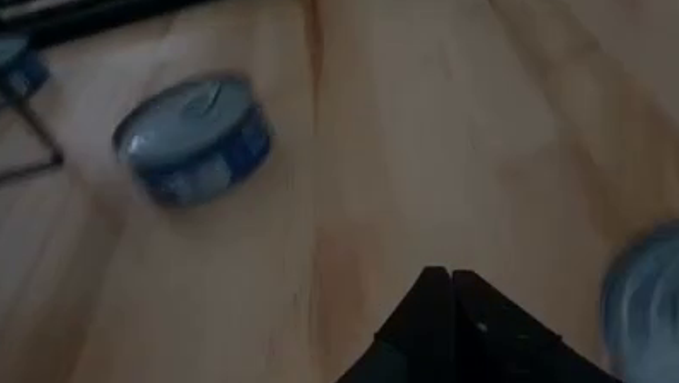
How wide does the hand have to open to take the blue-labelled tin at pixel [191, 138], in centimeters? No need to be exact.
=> 8 centimeters
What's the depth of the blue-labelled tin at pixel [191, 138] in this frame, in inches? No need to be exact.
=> The blue-labelled tin at pixel [191, 138] sits about 12 inches away.
